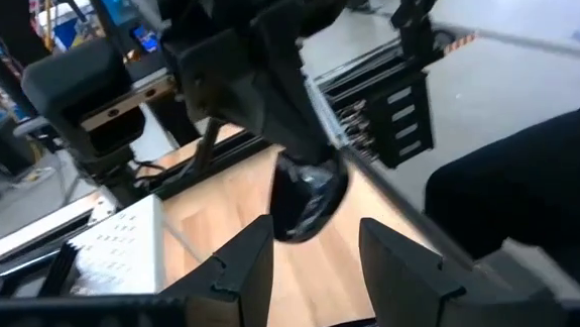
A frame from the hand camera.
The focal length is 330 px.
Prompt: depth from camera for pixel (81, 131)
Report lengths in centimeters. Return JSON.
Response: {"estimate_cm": 14.8}

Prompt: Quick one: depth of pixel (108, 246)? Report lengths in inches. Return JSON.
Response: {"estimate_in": 10.4}

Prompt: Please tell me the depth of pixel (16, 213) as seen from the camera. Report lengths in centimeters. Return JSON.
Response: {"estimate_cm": 287.7}

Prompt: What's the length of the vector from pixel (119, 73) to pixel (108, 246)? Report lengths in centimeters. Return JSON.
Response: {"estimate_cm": 17.5}

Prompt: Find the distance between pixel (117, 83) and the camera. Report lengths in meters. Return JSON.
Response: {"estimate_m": 0.149}

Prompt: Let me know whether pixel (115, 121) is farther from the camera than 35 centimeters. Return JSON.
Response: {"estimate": false}

